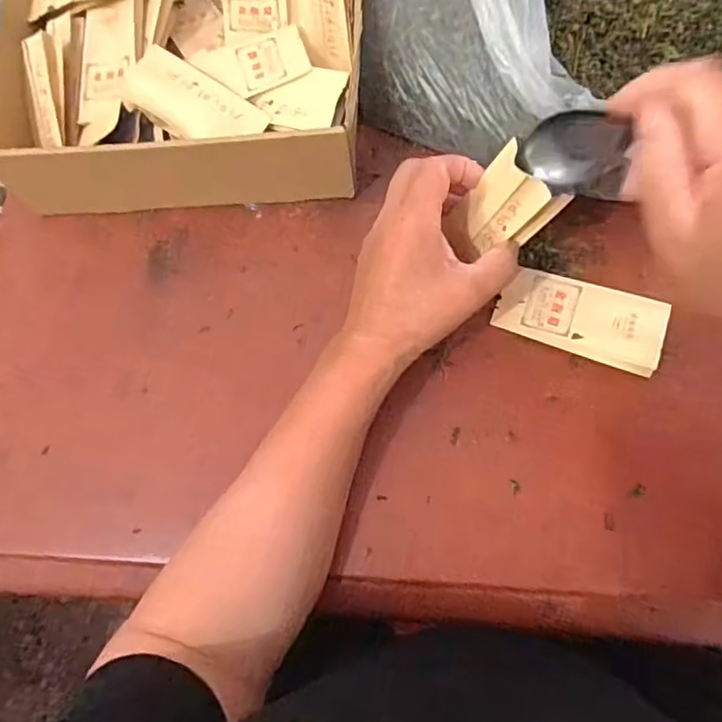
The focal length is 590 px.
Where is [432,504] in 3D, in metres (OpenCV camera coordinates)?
(0.046, 0.092, 0.402)

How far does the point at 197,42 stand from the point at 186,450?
0.332 meters

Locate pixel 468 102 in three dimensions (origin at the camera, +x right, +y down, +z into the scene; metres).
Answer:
(0.077, -0.186, 0.410)

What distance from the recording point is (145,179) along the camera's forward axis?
47.5cm

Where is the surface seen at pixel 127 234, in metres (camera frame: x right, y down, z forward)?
(-0.187, -0.102, 0.463)

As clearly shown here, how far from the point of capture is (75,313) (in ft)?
1.431

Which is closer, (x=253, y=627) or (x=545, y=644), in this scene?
(x=253, y=627)

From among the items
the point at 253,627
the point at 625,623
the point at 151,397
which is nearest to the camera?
the point at 253,627

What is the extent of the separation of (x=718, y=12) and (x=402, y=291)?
0.311 m

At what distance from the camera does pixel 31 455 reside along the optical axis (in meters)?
0.417

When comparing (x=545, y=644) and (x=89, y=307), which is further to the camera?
(x=89, y=307)

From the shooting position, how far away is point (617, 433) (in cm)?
40.2

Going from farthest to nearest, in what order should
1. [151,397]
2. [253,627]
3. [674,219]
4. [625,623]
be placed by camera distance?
[151,397] → [625,623] → [253,627] → [674,219]

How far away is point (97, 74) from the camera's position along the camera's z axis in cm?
44.5

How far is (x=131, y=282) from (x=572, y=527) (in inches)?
14.04

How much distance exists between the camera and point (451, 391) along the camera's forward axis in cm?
41.1

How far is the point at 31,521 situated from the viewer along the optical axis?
0.416m

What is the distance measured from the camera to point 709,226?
234mm

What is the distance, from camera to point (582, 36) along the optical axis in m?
0.392

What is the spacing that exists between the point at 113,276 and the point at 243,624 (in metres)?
0.269

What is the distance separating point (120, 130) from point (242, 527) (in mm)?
294

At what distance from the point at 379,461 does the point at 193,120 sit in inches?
11.11

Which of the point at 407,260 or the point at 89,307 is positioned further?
the point at 89,307
